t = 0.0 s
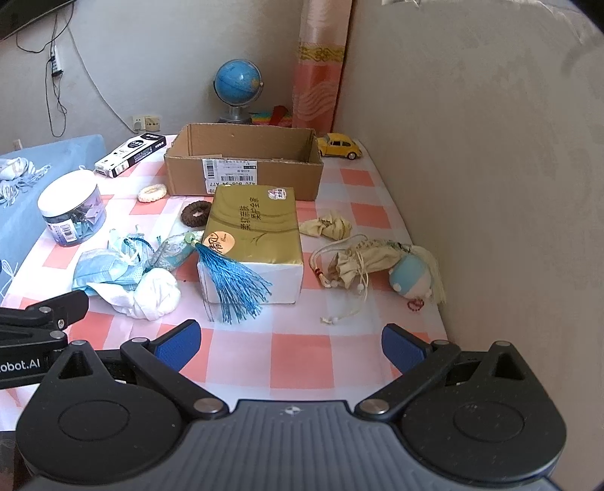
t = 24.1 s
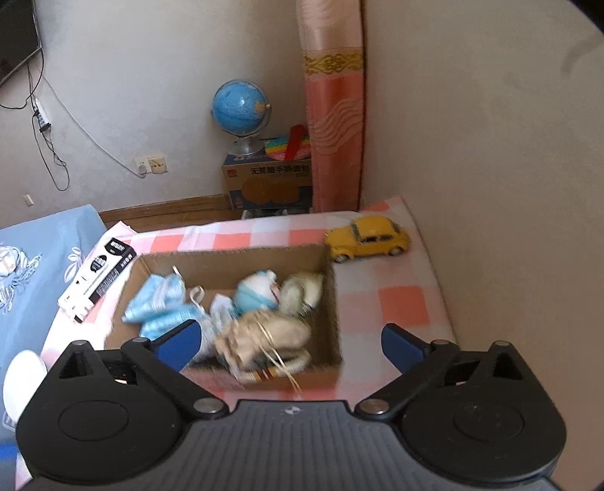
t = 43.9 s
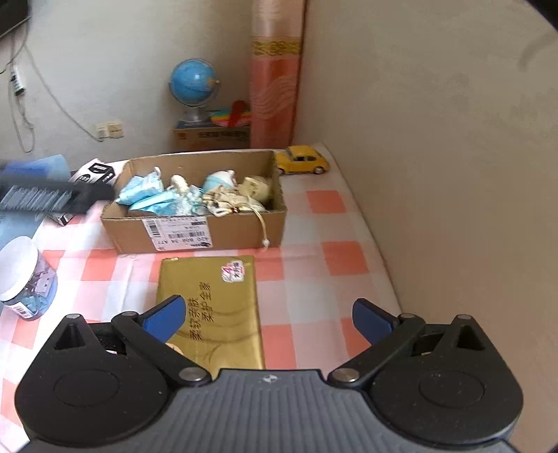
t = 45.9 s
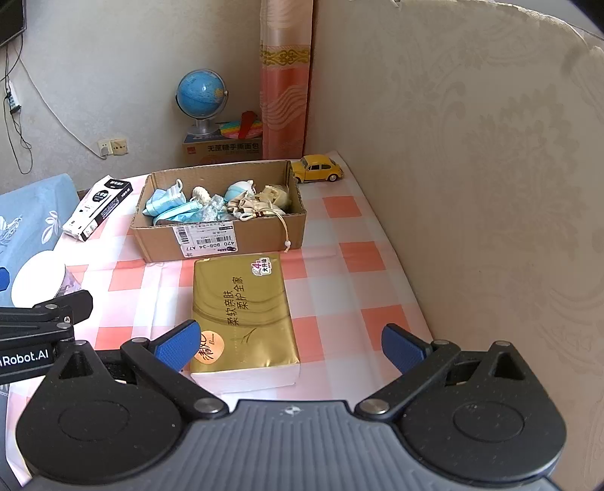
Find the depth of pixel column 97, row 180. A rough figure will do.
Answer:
about 124 centimeters
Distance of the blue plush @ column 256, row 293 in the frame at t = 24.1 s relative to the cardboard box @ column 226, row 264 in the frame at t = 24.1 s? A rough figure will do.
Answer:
about 6 centimeters
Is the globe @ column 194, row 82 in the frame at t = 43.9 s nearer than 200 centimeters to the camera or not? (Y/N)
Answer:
Y
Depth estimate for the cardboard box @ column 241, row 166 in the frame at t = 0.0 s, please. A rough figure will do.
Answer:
about 36 centimeters
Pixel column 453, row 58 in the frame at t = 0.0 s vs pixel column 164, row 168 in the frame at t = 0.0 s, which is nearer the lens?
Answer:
pixel column 453, row 58 in the frame at t = 0.0 s
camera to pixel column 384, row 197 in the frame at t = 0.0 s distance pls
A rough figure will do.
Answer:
about 45 centimeters
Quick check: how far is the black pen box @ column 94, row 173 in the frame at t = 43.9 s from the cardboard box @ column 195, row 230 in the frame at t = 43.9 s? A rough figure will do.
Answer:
about 30 centimeters
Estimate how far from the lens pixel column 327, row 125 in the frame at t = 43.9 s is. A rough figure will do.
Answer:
about 53 centimeters
